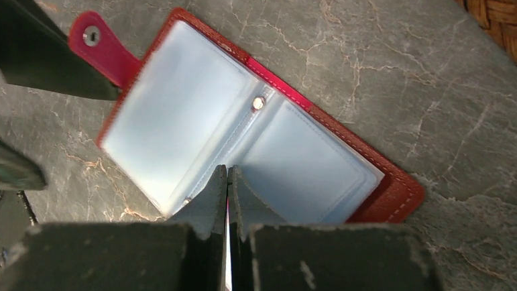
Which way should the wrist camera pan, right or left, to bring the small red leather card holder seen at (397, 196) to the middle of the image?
right
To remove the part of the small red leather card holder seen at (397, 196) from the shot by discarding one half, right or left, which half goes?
right
